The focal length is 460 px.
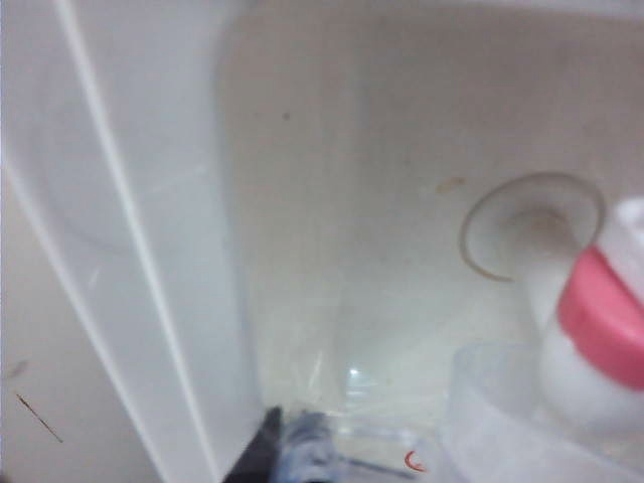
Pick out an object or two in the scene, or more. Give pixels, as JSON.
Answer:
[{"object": "mug", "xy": [596, 347]}]

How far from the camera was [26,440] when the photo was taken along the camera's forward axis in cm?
21.0
